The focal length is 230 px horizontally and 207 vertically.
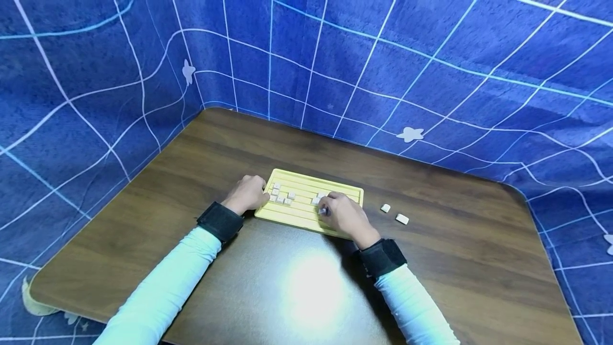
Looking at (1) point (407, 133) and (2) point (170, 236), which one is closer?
(2) point (170, 236)

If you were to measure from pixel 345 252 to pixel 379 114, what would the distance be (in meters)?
0.361

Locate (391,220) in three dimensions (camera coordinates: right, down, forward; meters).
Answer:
(0.190, 0.128, 0.549)

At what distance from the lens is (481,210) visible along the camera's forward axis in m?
0.607

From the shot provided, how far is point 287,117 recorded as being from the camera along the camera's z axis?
668 millimetres

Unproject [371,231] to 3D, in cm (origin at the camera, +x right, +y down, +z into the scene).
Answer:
(10.7, 11.9, 41.5)

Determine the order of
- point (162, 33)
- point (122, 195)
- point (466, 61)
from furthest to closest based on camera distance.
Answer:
point (122, 195)
point (162, 33)
point (466, 61)

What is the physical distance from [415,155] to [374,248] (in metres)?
0.394

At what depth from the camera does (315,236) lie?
1.630 feet

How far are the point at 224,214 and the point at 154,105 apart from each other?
0.963 ft

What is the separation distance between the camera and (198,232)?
0.367m

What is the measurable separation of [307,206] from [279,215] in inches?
2.73

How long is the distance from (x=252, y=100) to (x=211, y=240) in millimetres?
452

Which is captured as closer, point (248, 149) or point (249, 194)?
point (249, 194)

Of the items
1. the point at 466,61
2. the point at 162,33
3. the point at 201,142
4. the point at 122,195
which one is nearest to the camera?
the point at 466,61

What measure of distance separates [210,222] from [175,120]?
372 millimetres

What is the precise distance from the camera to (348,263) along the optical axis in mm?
476

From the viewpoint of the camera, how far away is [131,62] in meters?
0.348

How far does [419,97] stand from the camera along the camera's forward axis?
47.6 centimetres

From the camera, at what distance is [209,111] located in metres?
0.715

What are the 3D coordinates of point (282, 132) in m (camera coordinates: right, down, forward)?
(-0.091, -0.131, 0.684)

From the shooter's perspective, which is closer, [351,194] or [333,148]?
[351,194]

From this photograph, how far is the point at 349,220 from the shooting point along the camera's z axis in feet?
1.391
